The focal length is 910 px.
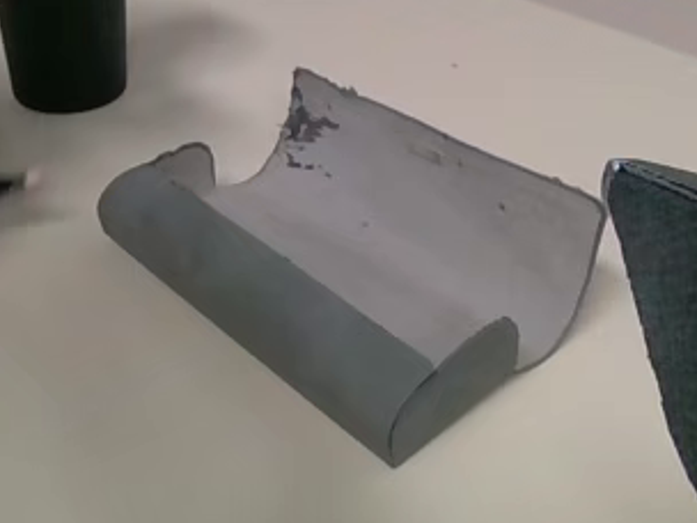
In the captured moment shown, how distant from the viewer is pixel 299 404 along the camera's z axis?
0.905 ft

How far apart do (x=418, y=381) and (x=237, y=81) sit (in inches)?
10.27

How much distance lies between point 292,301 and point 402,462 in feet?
0.181

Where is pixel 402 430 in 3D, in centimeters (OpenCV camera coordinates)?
(1.4, 4.5, 25.4)

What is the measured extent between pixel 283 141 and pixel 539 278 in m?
0.129

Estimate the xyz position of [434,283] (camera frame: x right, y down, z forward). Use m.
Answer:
(0.029, 0.007, 0.324)

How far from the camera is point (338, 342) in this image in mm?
265

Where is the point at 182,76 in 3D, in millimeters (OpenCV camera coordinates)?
(-88, -99, 472)

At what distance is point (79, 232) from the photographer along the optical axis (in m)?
0.342

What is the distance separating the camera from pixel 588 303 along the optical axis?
32.0 cm

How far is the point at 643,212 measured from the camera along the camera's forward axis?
3.86 inches

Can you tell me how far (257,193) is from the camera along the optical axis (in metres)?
0.371

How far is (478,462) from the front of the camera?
0.261 m

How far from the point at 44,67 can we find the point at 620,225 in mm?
369

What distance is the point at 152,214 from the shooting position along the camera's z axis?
31.6 cm

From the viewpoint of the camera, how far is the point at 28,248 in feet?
1.091
